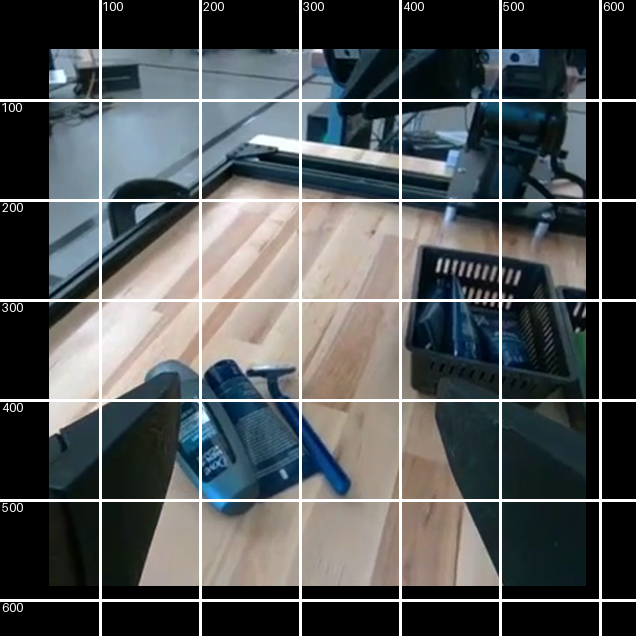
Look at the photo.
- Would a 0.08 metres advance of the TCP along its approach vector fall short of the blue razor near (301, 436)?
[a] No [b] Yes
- [b] Yes
